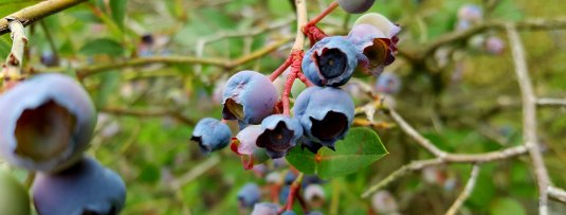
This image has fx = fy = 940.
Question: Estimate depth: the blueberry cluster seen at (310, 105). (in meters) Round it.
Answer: 0.21 m

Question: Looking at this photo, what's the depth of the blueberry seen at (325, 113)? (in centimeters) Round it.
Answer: 21 cm

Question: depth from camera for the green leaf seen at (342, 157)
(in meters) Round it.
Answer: 0.25 m

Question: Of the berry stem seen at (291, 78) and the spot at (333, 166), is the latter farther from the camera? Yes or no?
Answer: yes

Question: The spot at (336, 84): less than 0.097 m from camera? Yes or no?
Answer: no

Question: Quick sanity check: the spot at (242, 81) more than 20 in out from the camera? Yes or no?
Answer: no

